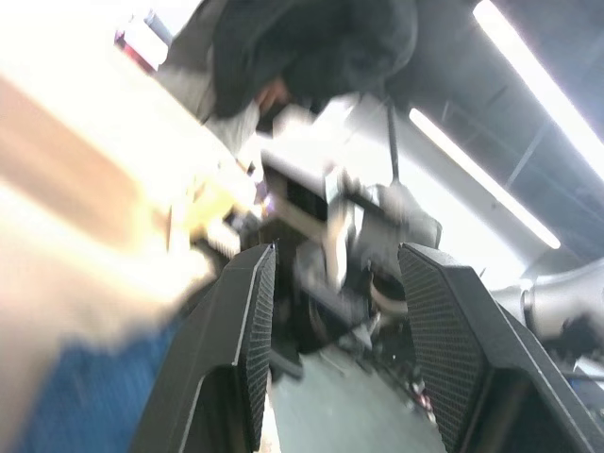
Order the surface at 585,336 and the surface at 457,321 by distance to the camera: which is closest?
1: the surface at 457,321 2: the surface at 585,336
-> 1: the surface at 457,321
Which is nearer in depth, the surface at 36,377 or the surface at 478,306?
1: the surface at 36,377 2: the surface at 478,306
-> 2: the surface at 478,306
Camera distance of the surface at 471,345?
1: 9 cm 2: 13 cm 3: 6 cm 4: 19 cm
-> 3: 6 cm
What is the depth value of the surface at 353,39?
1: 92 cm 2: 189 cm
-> 1: 92 cm
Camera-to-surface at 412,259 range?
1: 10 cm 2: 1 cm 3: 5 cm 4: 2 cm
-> 1: 10 cm
